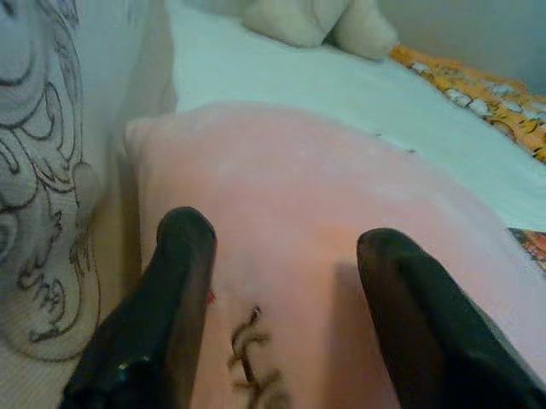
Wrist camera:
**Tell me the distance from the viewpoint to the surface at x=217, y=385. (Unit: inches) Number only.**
4

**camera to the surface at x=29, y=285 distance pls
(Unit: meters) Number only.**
0.10

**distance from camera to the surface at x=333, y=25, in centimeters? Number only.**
99

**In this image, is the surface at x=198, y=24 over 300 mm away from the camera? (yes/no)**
Yes

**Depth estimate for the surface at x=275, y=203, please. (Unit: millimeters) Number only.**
146

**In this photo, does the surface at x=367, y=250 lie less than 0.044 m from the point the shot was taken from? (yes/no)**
No

